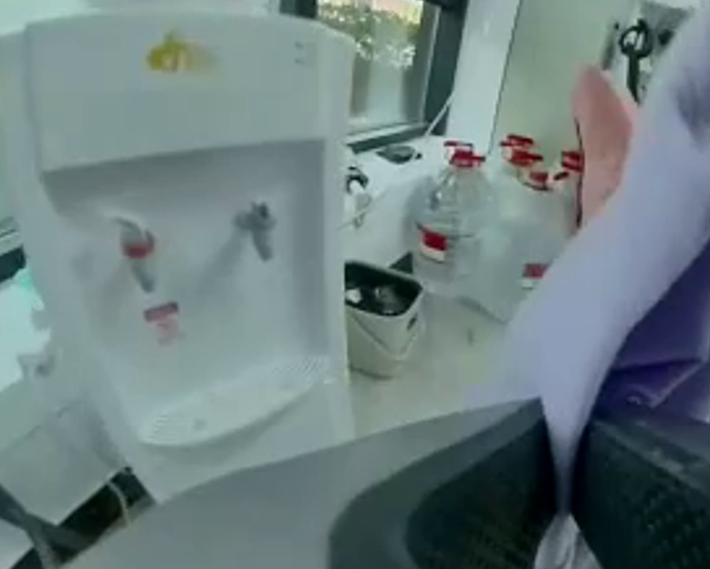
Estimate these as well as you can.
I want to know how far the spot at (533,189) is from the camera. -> About 41.2 in from the camera.
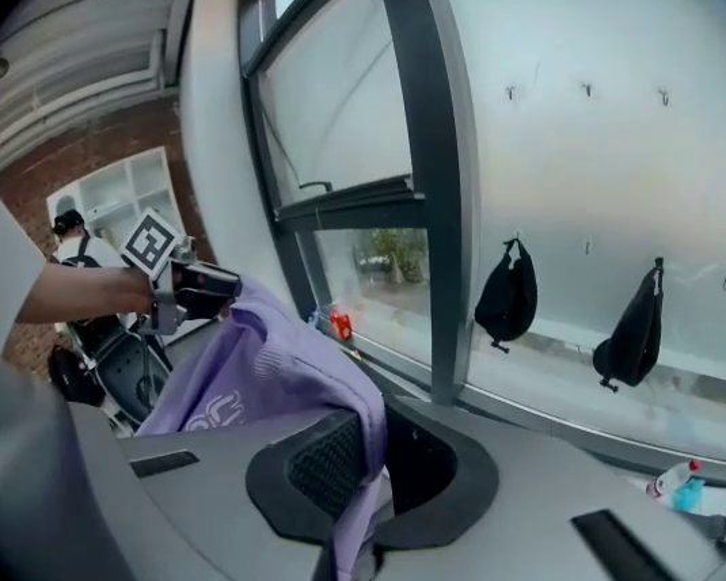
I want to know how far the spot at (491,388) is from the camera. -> About 23.1 in from the camera.
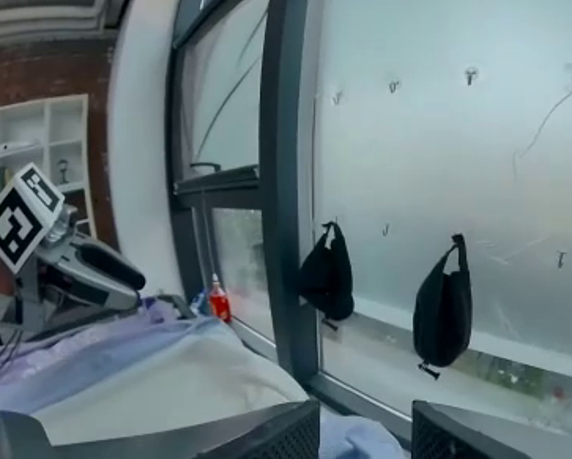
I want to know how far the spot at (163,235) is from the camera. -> About 53.2 in from the camera.
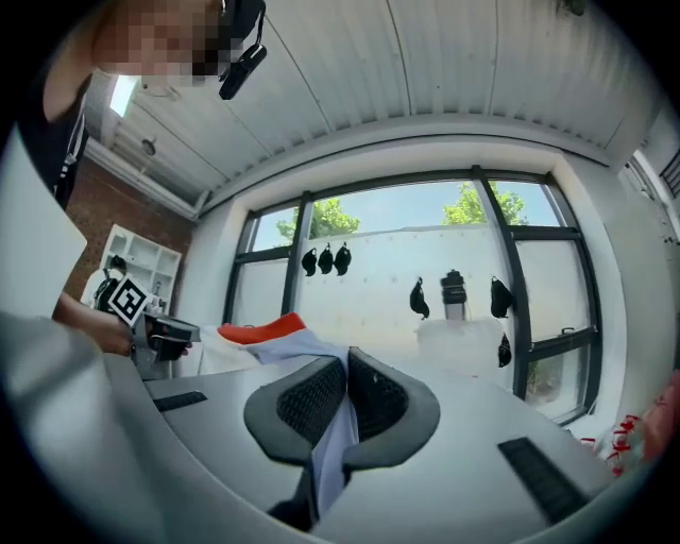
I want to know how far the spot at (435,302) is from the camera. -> About 38.6 in from the camera.
